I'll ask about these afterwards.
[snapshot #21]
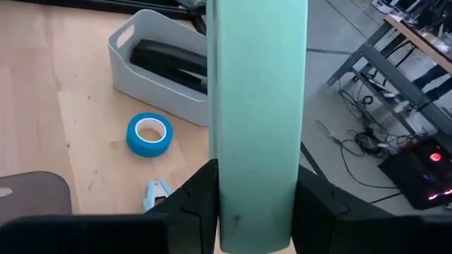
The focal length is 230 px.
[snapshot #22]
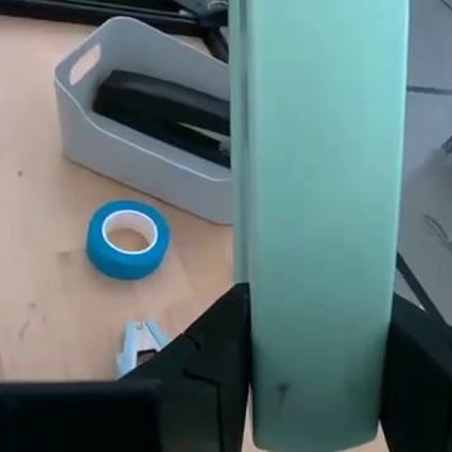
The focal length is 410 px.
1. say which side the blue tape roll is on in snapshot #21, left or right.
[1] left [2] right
1
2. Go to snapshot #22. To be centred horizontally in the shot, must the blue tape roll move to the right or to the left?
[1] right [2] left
1
